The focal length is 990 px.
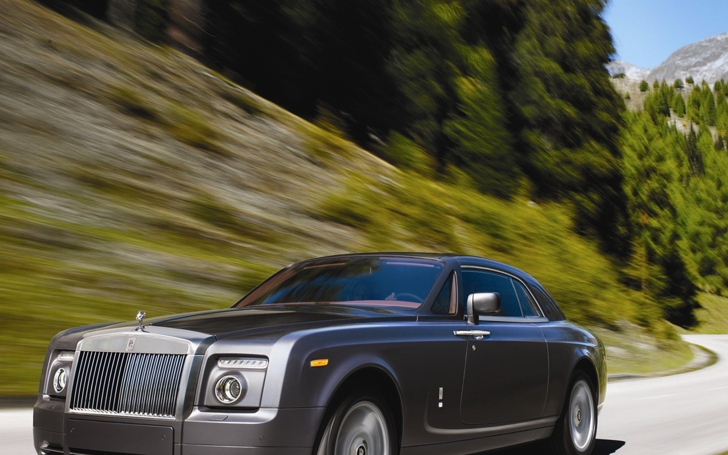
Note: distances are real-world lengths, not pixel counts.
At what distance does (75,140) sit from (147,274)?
475cm

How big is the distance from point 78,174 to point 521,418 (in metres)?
13.1

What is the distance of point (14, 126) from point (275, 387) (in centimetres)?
1495

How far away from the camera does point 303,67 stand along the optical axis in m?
33.1

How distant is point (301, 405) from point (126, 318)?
9851mm

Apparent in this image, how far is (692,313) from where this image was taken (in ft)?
222

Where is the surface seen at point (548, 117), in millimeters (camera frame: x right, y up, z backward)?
(6908, 4125, -37062)

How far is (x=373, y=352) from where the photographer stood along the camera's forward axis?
5593 mm

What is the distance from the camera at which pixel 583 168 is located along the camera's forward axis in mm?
37115

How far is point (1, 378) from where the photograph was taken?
10.9 meters

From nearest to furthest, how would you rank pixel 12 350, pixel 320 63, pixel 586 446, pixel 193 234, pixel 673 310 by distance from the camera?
pixel 586 446
pixel 12 350
pixel 193 234
pixel 320 63
pixel 673 310

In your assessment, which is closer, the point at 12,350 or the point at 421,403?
the point at 421,403

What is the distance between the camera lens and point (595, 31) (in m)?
38.7

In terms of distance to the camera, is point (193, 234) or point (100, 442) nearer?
point (100, 442)

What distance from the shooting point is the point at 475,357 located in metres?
6.62

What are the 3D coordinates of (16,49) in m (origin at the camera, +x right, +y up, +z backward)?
(-7.22, 3.68, -21.00)

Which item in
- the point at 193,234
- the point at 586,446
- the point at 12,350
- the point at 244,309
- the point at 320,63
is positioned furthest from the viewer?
the point at 320,63

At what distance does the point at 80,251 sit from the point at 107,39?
35.7 ft

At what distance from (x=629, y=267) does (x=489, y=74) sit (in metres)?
9.42

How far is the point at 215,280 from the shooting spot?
56.5 ft

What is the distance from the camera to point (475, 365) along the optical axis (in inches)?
260

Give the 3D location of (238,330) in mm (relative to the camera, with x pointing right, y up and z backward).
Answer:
(-668, -550, -5288)

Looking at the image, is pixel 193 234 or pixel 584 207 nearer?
pixel 193 234
